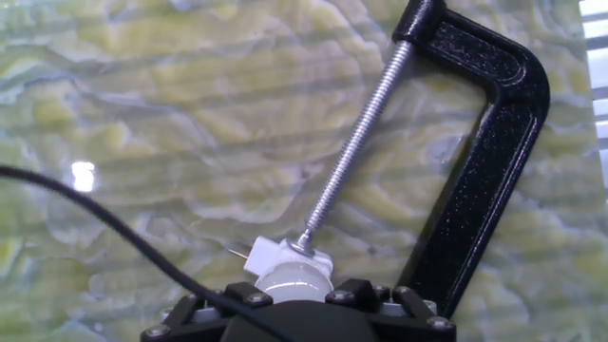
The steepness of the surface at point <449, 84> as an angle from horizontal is 0°.
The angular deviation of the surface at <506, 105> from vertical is 84°.
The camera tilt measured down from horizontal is 88°.
